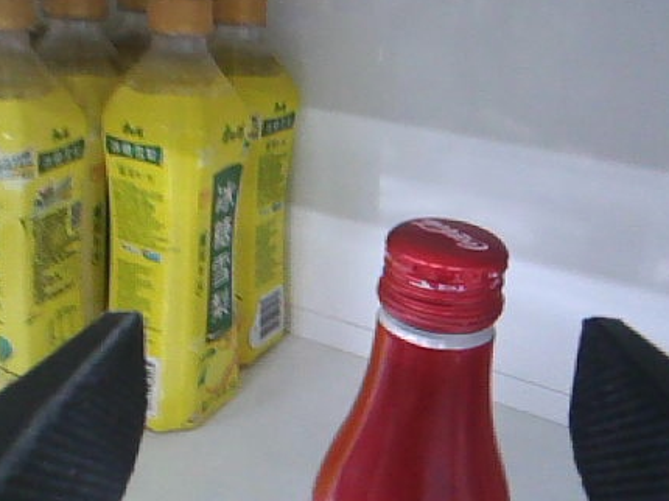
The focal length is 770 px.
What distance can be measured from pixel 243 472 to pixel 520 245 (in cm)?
18.6

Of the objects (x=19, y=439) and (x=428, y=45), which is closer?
(x=19, y=439)

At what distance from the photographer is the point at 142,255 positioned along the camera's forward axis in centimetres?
37.8

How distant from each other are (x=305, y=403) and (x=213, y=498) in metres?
0.087

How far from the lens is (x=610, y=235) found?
1.302 ft

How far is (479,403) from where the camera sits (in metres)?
0.178

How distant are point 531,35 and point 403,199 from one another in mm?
119

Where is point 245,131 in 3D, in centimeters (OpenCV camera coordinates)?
(-4.5, -6.0, 38.2)

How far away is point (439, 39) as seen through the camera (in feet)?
1.329

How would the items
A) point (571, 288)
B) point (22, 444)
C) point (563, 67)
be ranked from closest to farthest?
point (22, 444) < point (563, 67) < point (571, 288)

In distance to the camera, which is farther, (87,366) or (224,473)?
(224,473)

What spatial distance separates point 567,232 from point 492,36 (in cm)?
11.2

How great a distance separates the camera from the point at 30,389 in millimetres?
94

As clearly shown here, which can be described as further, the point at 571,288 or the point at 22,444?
the point at 571,288

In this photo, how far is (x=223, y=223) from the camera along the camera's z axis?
1.275 feet

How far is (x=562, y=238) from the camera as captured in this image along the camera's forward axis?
0.409 metres

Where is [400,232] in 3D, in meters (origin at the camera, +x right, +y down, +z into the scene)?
(0.015, -0.004, 0.173)

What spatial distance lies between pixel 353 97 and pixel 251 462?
20.5 centimetres

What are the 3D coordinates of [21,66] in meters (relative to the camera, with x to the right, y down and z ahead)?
(-0.132, -0.078, 0.326)

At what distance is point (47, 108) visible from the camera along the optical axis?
327 mm

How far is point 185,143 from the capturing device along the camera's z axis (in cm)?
35.0

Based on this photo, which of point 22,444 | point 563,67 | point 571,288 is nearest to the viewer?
point 22,444

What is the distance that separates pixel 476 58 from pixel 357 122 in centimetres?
8.1
